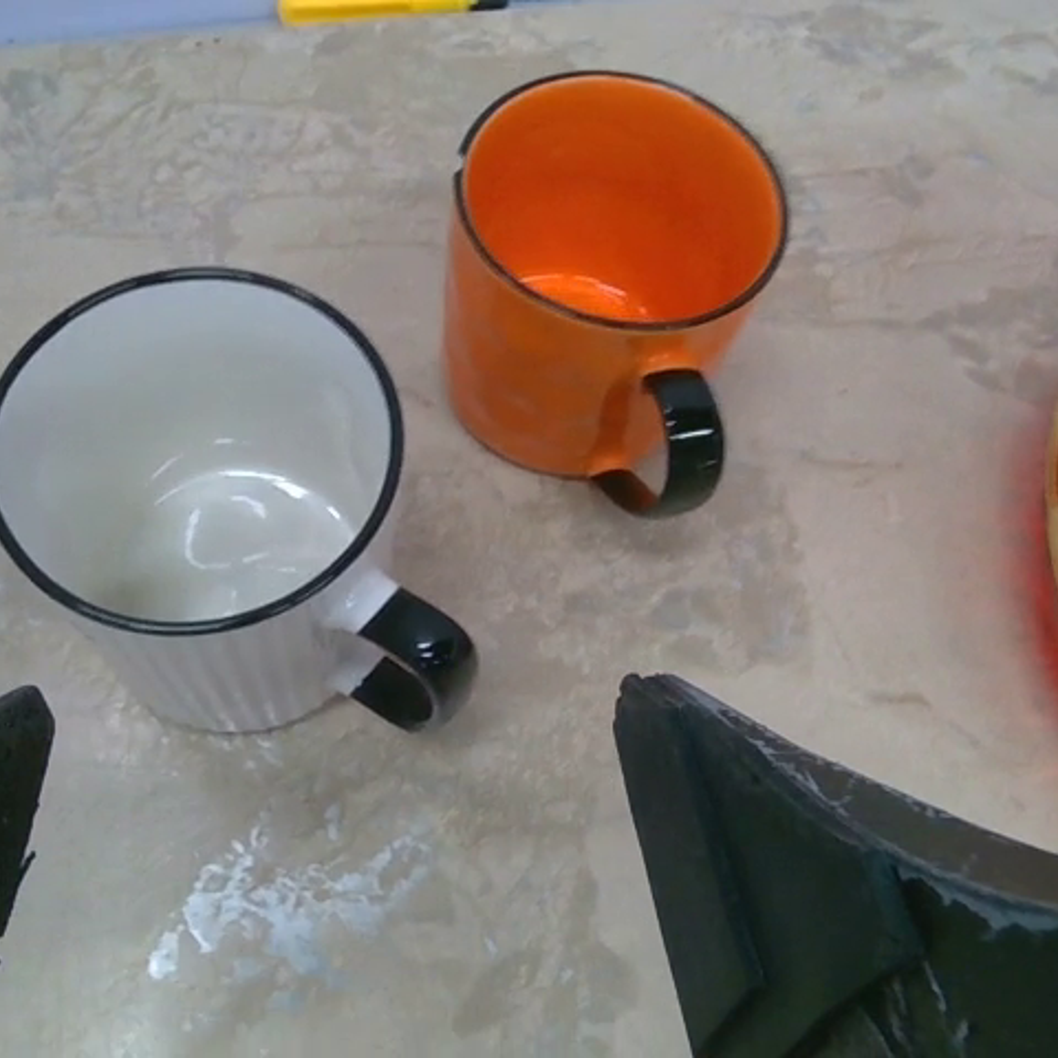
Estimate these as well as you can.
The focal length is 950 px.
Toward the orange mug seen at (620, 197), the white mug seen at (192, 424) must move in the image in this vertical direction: up.
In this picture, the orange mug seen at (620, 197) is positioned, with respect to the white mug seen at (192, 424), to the right.
